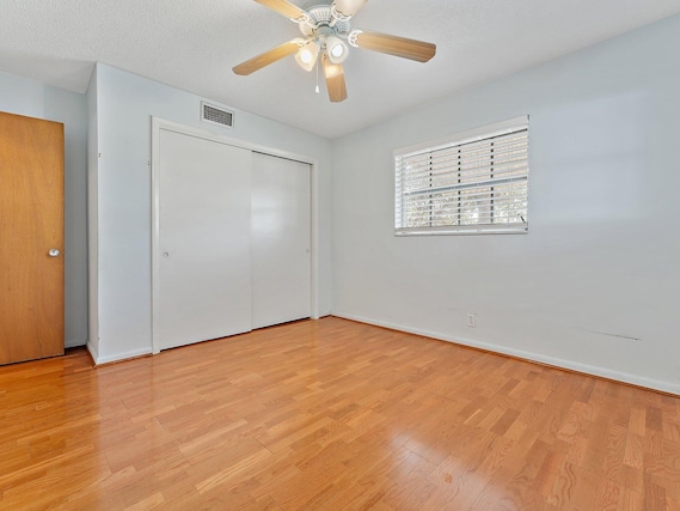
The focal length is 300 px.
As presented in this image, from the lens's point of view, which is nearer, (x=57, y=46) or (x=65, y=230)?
(x=57, y=46)

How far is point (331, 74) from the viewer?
7.03ft

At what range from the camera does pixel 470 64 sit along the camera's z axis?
251 centimetres

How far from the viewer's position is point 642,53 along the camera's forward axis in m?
2.10

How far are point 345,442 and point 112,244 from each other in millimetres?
2467

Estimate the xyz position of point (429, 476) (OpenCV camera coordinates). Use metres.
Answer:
(0.38, 0.94, 1.29)

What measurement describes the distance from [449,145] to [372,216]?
1.21m

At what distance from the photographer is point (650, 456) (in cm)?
141

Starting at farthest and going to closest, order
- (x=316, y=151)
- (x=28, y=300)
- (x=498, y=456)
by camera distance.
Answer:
1. (x=316, y=151)
2. (x=28, y=300)
3. (x=498, y=456)

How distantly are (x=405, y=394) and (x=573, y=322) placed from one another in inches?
59.1

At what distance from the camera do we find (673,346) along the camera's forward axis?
2.01 metres

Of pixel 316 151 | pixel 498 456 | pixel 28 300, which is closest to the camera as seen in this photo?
pixel 498 456

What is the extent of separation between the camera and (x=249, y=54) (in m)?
2.39

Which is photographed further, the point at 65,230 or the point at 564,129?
the point at 65,230

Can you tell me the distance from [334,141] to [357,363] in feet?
10.2

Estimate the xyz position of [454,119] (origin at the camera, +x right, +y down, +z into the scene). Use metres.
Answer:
(1.16, -1.37, 3.05)

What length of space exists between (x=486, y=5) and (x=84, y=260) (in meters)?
4.02

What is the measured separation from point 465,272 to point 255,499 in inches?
99.9

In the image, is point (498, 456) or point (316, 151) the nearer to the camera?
point (498, 456)

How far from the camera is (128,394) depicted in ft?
6.62

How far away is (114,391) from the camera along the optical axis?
6.72 ft

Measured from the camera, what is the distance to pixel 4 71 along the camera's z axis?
2.64 m

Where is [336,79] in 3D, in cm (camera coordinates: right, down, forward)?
(-2, -126, 217)
